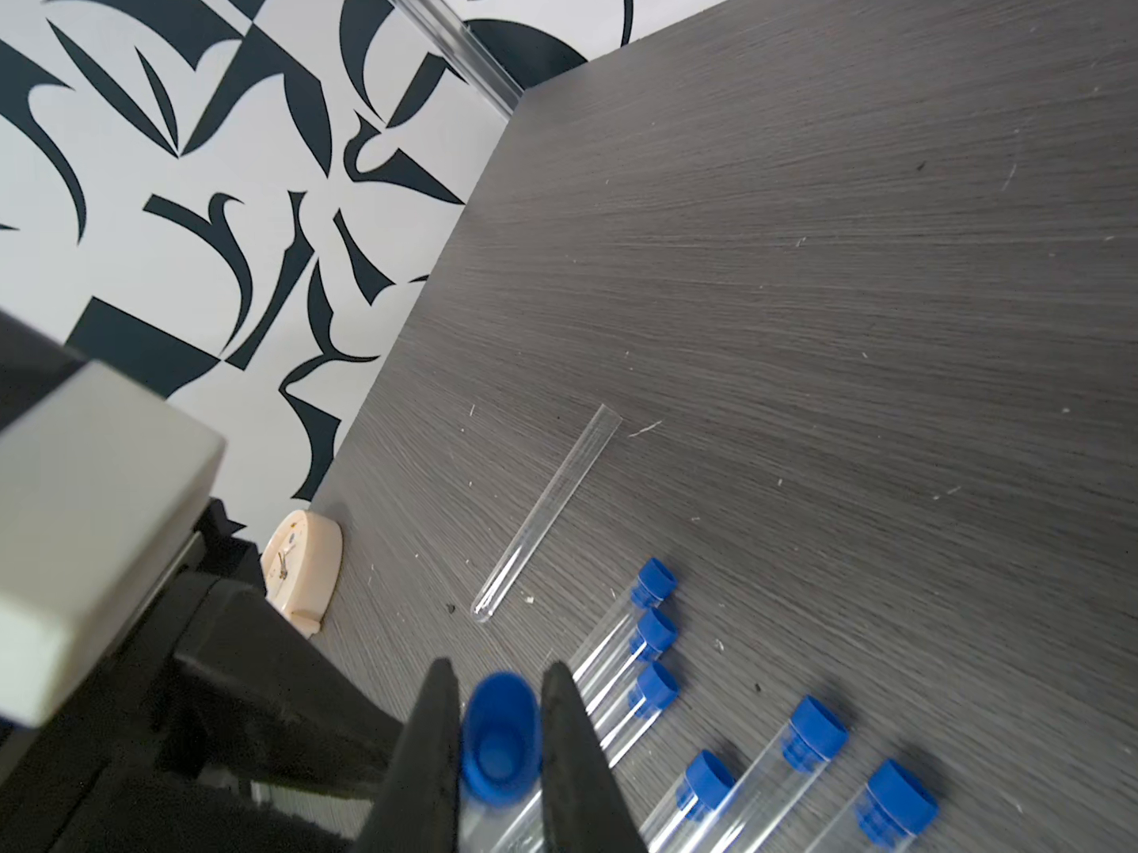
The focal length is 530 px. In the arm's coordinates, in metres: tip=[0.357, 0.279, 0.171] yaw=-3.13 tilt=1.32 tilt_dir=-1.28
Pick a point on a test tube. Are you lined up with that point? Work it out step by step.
Test tube: at (892, 808)
Spot straight below the gripper: (523, 685)
Gap right in the picture ≈ 0.009 m
Gap up in the picture ≈ -0.006 m
Picture right, in the arm's axes = (cos(yaw), sin(yaw)) = (cos(-3.13), sin(-3.13)) = (-1.000, -0.012)
Picture up, in the arm's axes = (-sin(yaw), cos(yaw)) = (0.012, -1.000)
Move = gap right × picture right + gap up × picture up = 0.009 × (-1.000, -0.012) + (-0.006) × (0.012, -1.000) = (-0.009, 0.006) m
Goal = tip + move = (0.357, 0.279) + (-0.009, 0.006) = (0.348, 0.285) m
Length of the move = √((-0.009)² + 0.006²) = 0.011 m
Lined up (within 0.02 m)? 0.011 < 0.02, so yes
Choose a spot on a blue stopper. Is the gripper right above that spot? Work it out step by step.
Blue stopper: at (501, 722)
Spot straight below the gripper: (523, 685)
Gap right in the picture ≈ 0.002 m
Gap up in the picture ≈ -0.007 m
Picture right, in the arm's axes = (cos(yaw), sin(yaw)) = (cos(-3.13), sin(-3.13)) = (-1.000, -0.012)
Picture up, in the arm's axes = (-sin(yaw), cos(yaw)) = (0.012, -1.000)
Move = gap right × picture right + gap up × picture up = 0.002 × (-1.000, -0.012) + (-0.007) × (0.012, -1.000) = (-0.002, 0.007) m
Goal = tip + move = (0.357, 0.279) + (-0.002, 0.007) = (0.355, 0.286) m
Length of the move = √((-0.002)² + 0.007²) = 0.007 m
Lined up (within 0.02 m)? 0.007 < 0.02, so yes
